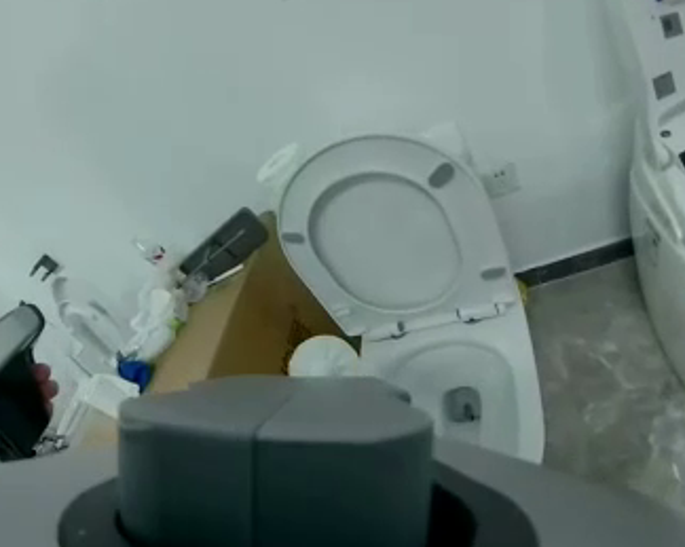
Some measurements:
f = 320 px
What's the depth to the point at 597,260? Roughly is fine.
871 millimeters
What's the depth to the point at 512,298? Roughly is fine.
555 millimeters
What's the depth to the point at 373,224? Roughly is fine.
525 millimeters
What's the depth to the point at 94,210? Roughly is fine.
952 millimeters
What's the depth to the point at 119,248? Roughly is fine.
1091 millimeters
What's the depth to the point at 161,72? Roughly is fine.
602 millimeters
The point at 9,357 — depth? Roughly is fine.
152 millimeters
